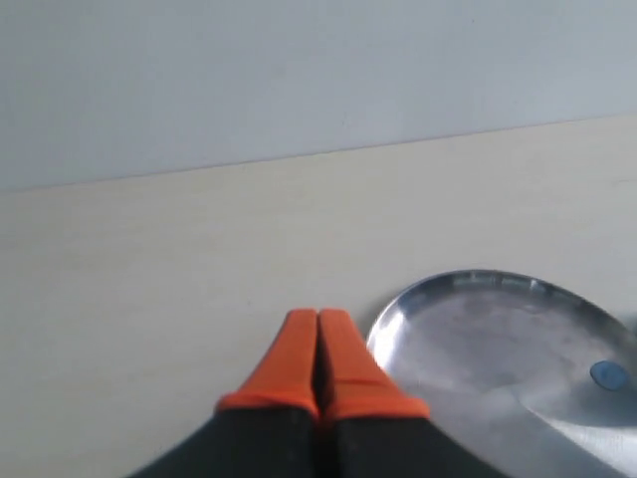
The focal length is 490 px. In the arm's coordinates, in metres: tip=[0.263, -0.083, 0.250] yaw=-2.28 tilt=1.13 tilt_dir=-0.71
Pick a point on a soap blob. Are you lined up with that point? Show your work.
Soap blob: at (607, 373)
Where the gripper would land, going straight down: below the image
Offset right in the image ≈ 0.247 m
Offset up in the image ≈ 0.138 m
Image right, in the arm's axes = (cos(yaw), sin(yaw)) = (cos(-2.28), sin(-2.28)) = (-0.651, -0.759)
Image up, in the arm's axes = (-sin(yaw), cos(yaw)) = (0.759, -0.651)
Move = offset right × image right + offset up × image up = 0.247 × (-0.651, -0.759) + 0.138 × (0.759, -0.651) = (-0.056, -0.277) m
Goal = tip + move = (0.263, -0.083) + (-0.056, -0.277) = (0.207, -0.360) m
Distance to move = √((-0.056)² + (-0.277)²) = 0.283 m
Lined up (within 0.02 m)? 0.283 ≥ 0.02, so no
